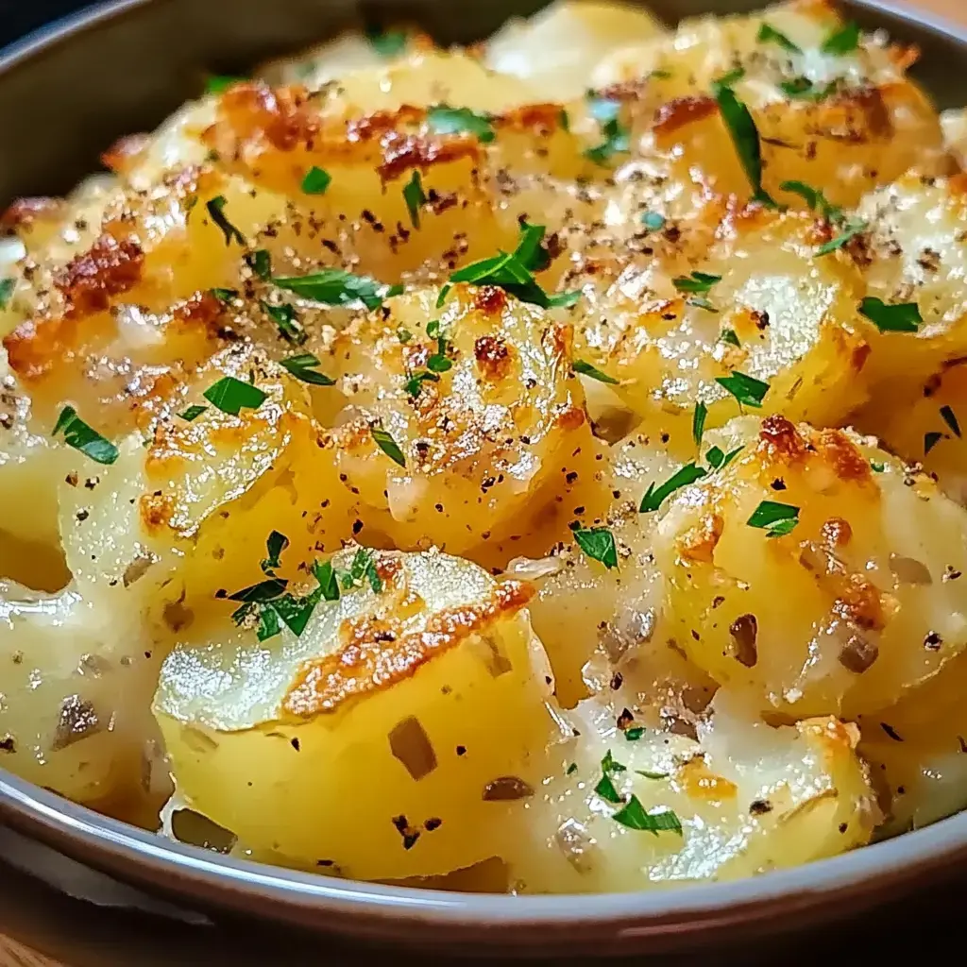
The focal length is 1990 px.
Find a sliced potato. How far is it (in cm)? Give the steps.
Position in the image: (369, 722)
Edge pixels: (172, 766), (550, 682)
Size in pixels = sqrt((550 - 172)**2 + (766 - 682)**2) = 387 px
Real size ~ 4.0 cm
Depth = focal length * real size / size in pixels = 1990 * 4.0 / 387 = 20.6 cm
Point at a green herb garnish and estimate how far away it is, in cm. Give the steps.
Position in the image: (742, 138)
Edge pixels: (721, 80), (770, 207)
Size in pixels = sqrt((770 - 721)**2 + (207 - 80)**2) = 136 px
Real size ~ 1.9 cm
Depth = focal length * real size / size in pixels = 1990 * 1.9 / 136 = 27.8 cm
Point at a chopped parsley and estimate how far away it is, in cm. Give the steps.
Position in the image: (514, 275)
Edge pixels: (453, 273), (579, 292)
Size in pixels = sqrt((579 - 453)**2 + (292 - 273)**2) = 127 px
Real size ~ 1.6 cm
Depth = focal length * real size / size in pixels = 1990 * 1.6 / 127 = 25.1 cm
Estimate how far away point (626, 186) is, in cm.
27.4
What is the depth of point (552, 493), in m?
0.231
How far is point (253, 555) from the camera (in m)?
0.224
